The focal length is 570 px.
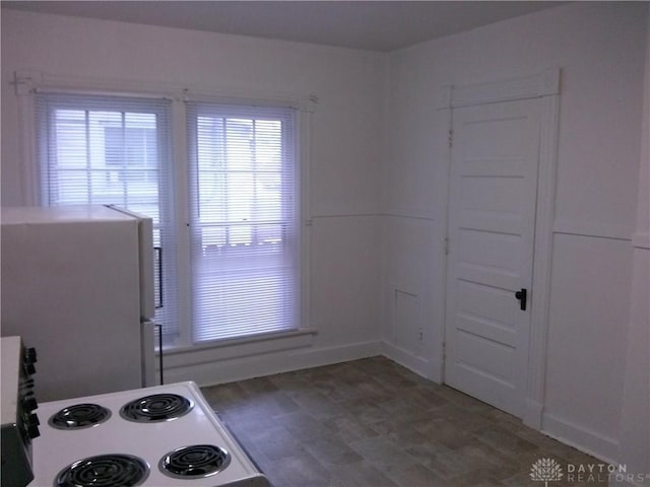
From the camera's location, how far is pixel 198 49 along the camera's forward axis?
13.5ft

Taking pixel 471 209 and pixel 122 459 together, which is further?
pixel 471 209

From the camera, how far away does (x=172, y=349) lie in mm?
4211

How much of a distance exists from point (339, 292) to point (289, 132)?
1427mm

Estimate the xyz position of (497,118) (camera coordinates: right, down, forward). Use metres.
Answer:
(1.17, -0.85, 3.86)

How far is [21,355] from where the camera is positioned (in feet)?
4.93

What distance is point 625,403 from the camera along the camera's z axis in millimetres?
2869

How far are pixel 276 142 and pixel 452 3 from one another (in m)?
1.72

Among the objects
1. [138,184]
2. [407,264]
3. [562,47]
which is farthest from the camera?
[407,264]

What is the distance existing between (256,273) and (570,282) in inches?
91.5

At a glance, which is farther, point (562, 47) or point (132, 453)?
point (562, 47)

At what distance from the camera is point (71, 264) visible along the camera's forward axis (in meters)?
1.89

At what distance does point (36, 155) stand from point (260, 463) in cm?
242

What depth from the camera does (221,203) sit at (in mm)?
4355

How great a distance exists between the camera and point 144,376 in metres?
2.13

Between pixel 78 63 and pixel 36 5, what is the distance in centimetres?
42

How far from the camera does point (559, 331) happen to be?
11.5 feet

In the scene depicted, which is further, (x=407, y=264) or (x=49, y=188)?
(x=407, y=264)

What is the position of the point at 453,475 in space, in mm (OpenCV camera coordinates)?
(705, 1274, 3127)

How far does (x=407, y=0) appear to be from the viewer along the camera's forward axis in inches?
130

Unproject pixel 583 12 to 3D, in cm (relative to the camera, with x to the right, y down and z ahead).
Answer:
(149, -133, 328)

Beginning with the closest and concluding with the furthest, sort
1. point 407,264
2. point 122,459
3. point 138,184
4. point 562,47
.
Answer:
point 122,459
point 562,47
point 138,184
point 407,264

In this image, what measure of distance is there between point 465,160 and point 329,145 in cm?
116
